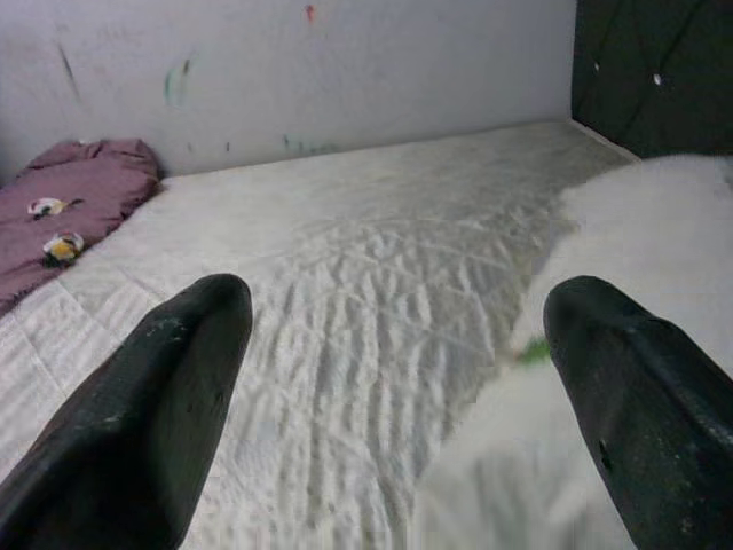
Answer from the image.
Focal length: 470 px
Which is closer to the camera if you compare the spot at pixel (466, 210) and the spot at pixel (449, 272)?
[A] the spot at pixel (466, 210)
[B] the spot at pixel (449, 272)
-> B
Distance of the spot at pixel (353, 246) relative to the spot at pixel (466, 210)?
[A] 243 mm
[B] 744 mm
[C] 1303 mm
[D] 425 mm
-> A
Report the point-to-point distance between the spot at pixel (568, 376) and the spot at pixel (103, 222).
[A] 1259 mm
[B] 755 mm
-> A
Which has the lower depth value, the spot at pixel (155, 157) or the spot at pixel (103, 222)?
[A] the spot at pixel (103, 222)
[B] the spot at pixel (155, 157)
-> A
Give the 3D distance separating the spot at pixel (155, 157) and the spot at pixel (254, 243).
[A] 757 mm
[B] 345 mm
-> A
Determine whether the spot at pixel (353, 246) or the spot at pixel (568, 376) is closer to the camera.
[A] the spot at pixel (353, 246)
[B] the spot at pixel (568, 376)
-> B
What's the depth of the spot at pixel (254, 243) in this frame?
[A] 1410 mm
[B] 939 mm
-> B
